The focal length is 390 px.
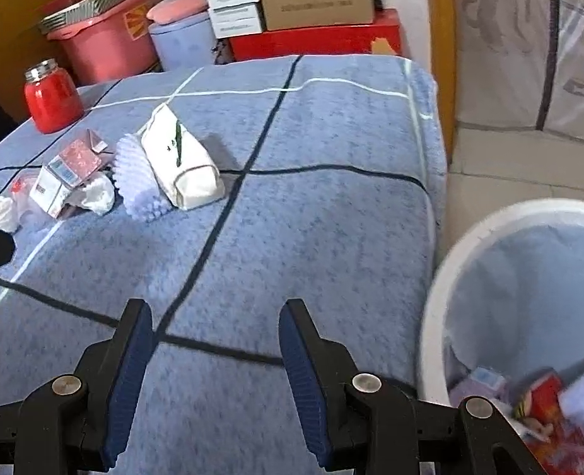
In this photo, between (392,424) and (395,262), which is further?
(395,262)

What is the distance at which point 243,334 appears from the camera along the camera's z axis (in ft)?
0.674

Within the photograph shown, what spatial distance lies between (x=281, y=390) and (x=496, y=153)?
1249 mm

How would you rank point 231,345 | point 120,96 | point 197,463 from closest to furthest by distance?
point 197,463
point 231,345
point 120,96

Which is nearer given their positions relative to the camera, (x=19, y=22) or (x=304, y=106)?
(x=304, y=106)

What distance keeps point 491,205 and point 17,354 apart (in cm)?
112.0

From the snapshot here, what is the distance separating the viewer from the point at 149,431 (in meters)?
0.166

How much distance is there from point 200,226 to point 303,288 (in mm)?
99

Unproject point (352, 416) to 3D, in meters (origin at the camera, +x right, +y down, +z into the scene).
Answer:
(0.014, 0.038, 0.077)

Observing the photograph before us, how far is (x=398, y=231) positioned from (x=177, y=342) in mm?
154

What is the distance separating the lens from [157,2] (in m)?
0.883

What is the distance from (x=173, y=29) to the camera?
0.795 metres

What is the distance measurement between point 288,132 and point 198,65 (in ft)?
2.102

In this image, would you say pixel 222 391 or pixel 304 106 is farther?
pixel 304 106

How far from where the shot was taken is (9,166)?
41.8 cm

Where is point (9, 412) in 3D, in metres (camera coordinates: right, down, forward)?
(-0.060, 0.041, 0.063)

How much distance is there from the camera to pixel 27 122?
21.16 inches

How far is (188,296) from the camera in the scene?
23.1 centimetres

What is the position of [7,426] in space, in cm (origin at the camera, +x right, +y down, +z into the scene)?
(-5.8, 4.3, 5.9)

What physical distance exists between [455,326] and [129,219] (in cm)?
25.6

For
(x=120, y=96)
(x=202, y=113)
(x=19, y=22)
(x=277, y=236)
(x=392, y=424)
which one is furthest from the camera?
(x=19, y=22)

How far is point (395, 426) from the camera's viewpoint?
70mm

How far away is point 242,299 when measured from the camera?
0.224 meters
